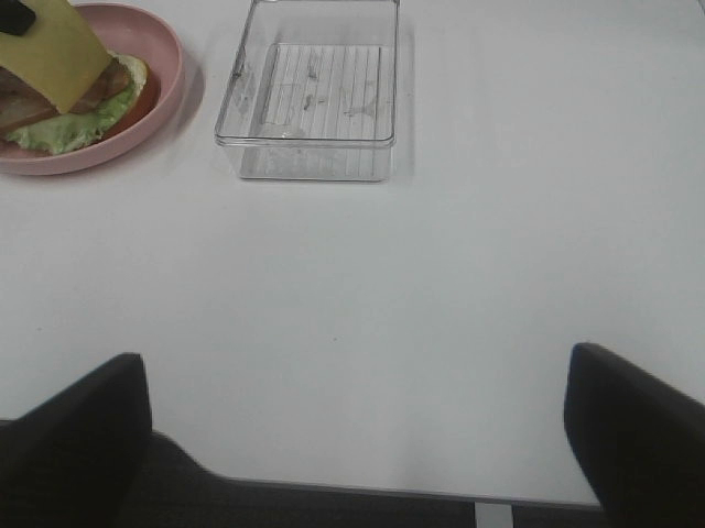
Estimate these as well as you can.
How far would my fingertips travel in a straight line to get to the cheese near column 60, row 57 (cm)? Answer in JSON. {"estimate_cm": 41.5}
